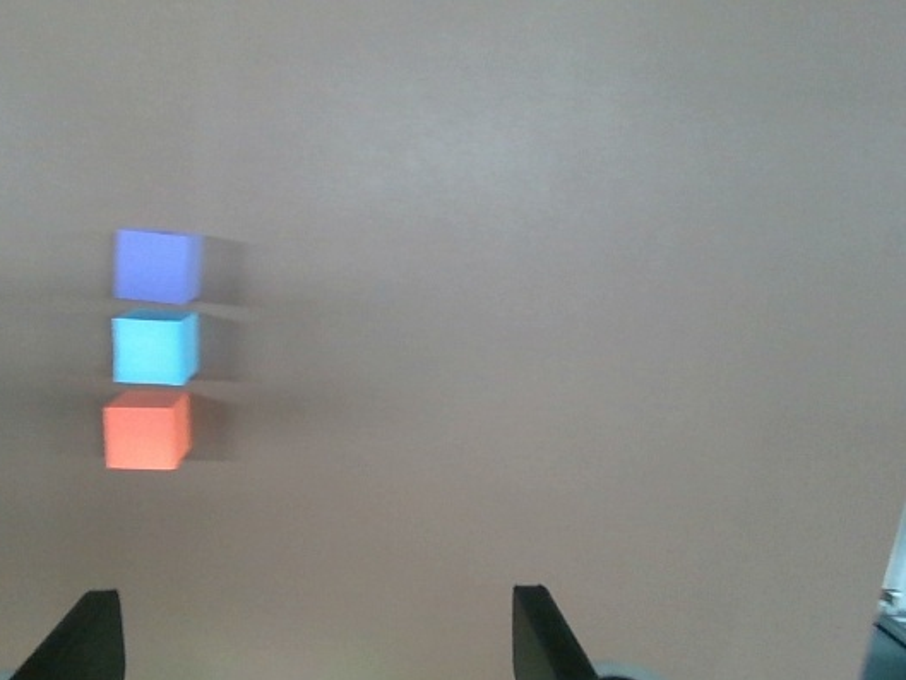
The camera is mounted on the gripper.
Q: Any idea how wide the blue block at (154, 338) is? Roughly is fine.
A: The blue block at (154, 338): about 8 centimeters.
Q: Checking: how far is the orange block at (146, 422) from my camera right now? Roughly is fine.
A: That's 61 centimeters.
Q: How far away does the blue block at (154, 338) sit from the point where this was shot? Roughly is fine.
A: About 58 centimeters from the camera.
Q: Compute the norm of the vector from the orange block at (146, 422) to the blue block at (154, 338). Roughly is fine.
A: 8 centimeters or so.
